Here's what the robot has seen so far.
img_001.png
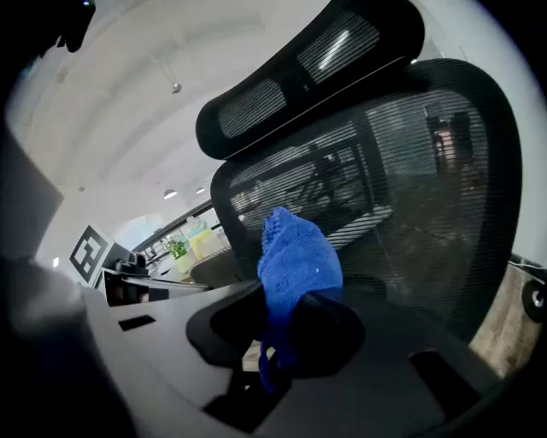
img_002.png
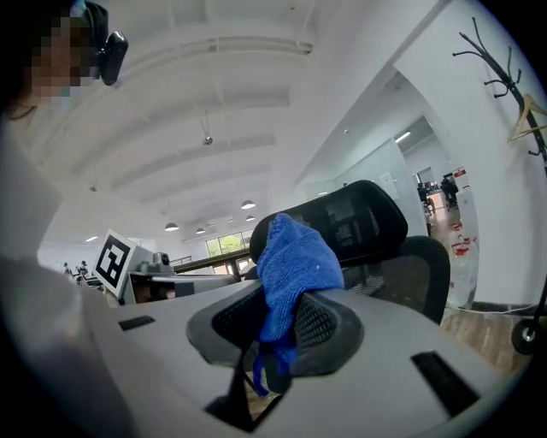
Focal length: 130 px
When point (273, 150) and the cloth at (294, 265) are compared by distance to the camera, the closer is the cloth at (294, 265).
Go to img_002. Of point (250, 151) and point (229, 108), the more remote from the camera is point (250, 151).
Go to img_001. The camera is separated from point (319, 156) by 155mm.
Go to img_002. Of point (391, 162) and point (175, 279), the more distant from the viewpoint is point (391, 162).
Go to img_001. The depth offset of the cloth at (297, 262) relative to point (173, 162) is -3807mm.
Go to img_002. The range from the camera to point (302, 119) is 2029mm.
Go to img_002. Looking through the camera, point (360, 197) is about 231mm away.
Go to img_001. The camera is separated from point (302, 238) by 96mm.
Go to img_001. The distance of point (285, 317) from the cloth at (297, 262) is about 42mm.
